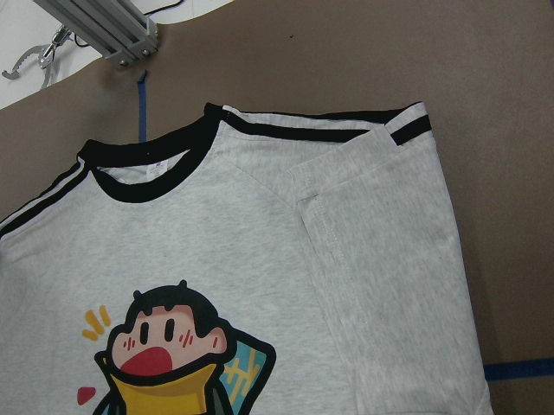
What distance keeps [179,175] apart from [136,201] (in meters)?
0.06

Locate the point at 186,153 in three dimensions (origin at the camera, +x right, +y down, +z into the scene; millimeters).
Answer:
(-93, -54, 405)

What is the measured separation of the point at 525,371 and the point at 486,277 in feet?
0.20

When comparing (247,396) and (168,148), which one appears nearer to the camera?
(247,396)

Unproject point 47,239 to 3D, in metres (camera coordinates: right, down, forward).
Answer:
(-0.262, 0.038, 0.454)

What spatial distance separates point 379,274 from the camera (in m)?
0.30

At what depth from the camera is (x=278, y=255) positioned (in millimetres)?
340

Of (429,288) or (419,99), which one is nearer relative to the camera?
(429,288)

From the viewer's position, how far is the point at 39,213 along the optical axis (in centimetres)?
46.9

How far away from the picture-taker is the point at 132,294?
0.39m

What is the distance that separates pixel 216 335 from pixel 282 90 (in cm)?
23.4

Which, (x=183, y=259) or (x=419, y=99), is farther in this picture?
(x=183, y=259)

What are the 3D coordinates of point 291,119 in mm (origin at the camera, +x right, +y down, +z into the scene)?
(12, -80, 368)

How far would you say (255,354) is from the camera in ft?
1.06

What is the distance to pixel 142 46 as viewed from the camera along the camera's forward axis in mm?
453

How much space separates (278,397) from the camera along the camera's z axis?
12.13 inches

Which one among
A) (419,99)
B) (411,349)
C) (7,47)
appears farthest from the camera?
(7,47)

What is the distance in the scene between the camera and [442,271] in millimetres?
280

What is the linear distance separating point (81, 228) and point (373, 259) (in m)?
0.32

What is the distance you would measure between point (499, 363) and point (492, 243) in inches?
3.14

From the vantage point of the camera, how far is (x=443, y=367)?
0.869 ft

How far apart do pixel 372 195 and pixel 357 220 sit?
0.02 metres

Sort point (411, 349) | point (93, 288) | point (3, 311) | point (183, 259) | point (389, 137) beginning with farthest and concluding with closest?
point (3, 311)
point (93, 288)
point (183, 259)
point (389, 137)
point (411, 349)
